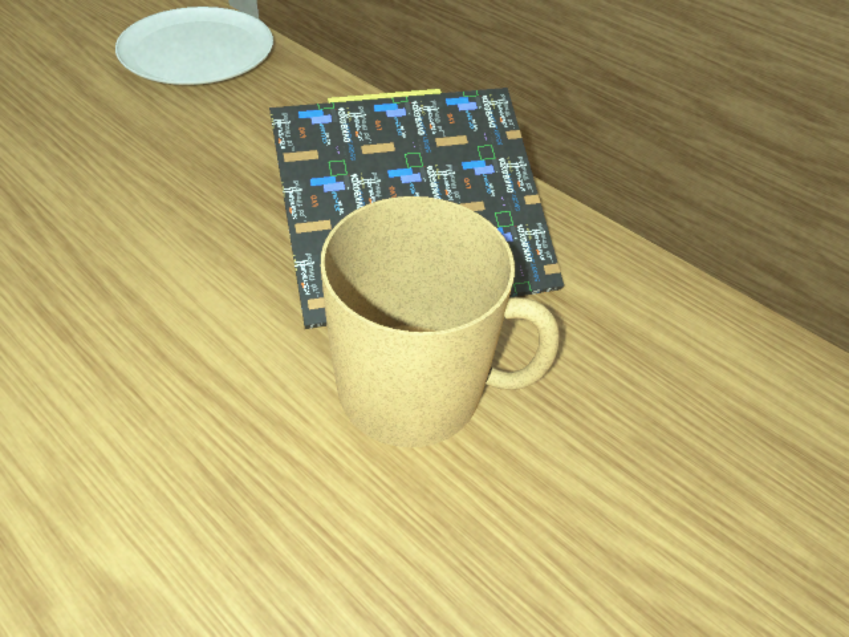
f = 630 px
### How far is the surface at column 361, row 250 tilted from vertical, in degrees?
0 deg

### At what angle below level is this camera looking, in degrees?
50 deg

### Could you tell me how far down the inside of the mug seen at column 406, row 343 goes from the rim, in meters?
0.10 m

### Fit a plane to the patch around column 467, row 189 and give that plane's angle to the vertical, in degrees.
68 deg

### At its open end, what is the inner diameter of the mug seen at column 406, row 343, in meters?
0.09 m

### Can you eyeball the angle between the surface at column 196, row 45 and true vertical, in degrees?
90 deg

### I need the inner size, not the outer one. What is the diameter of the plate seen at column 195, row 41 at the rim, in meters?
0.14 m

